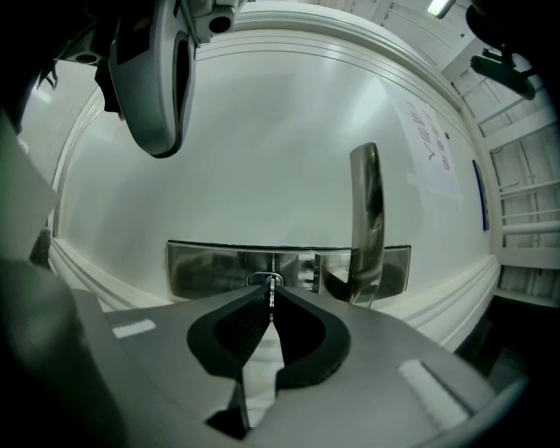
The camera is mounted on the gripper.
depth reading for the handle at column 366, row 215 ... 3.4 inches
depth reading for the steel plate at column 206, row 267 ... 5.2 inches
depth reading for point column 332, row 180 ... 6.1 inches
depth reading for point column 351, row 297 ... 4.0 inches
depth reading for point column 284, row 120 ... 6.3 inches
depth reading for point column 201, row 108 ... 6.3 inches
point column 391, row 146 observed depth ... 6.4 inches
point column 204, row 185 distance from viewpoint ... 5.9 inches
